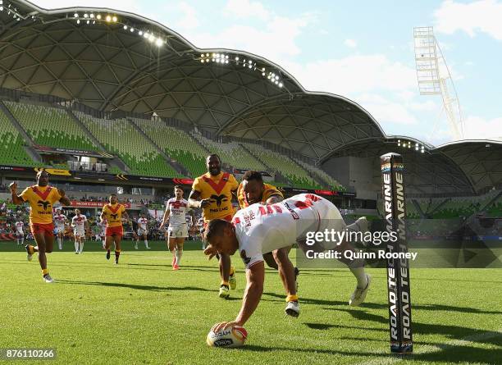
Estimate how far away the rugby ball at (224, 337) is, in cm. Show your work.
Endpoints: (207, 334), (246, 339)
Actual size ≈ 35.6 cm
Size in the image = √((246 − 207)² + (339 − 334)²) = 39 px
Focal length ≈ 520 px
Distance from the camera = focal length × actual size ÷ size in the image = 520 × 35.6 ÷ 39 = 474.7 cm
